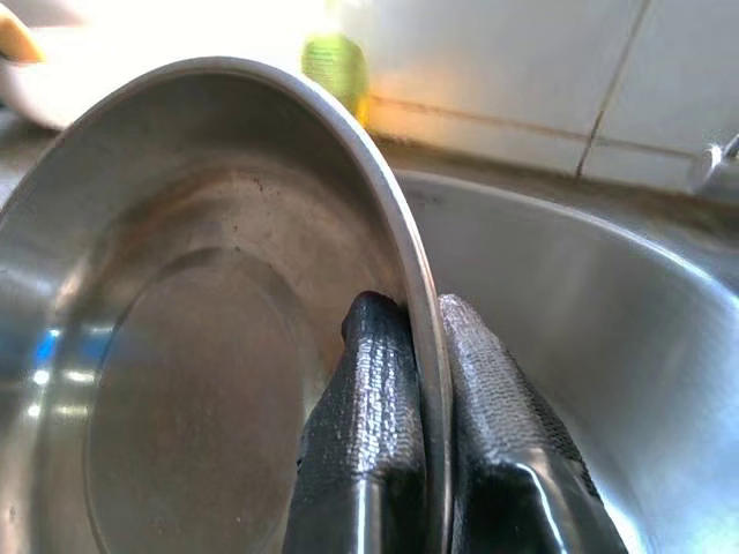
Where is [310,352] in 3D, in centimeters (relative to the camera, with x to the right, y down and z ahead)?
(-1.7, 2.3, 12.8)

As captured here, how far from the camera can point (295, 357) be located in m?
0.13

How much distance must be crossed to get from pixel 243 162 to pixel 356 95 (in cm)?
22.3

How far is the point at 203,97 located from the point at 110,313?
0.10 metres

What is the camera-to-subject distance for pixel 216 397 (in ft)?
0.47

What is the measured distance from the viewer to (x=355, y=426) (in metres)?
0.06

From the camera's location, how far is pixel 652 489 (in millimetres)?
321

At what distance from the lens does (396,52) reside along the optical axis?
38.2 centimetres

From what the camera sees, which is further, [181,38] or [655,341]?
[181,38]

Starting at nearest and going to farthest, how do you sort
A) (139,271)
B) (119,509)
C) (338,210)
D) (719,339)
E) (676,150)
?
1. (338,210)
2. (119,509)
3. (139,271)
4. (719,339)
5. (676,150)

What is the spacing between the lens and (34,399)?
0.563 ft

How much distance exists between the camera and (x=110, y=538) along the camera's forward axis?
151mm

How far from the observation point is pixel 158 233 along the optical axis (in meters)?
0.17

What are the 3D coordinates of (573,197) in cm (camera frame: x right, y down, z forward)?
(15.8, -5.6, 37.0)

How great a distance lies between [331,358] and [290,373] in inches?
0.57

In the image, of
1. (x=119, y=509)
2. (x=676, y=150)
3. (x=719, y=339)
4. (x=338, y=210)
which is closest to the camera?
(x=338, y=210)

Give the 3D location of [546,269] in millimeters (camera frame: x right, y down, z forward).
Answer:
(135, 0, 365)

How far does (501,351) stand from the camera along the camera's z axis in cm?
7.3

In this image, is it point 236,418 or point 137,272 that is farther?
point 137,272

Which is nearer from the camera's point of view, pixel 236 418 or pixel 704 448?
pixel 236 418

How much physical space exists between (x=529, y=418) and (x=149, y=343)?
0.14 m

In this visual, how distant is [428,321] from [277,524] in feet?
0.27

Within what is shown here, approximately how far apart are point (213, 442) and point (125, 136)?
0.10 m
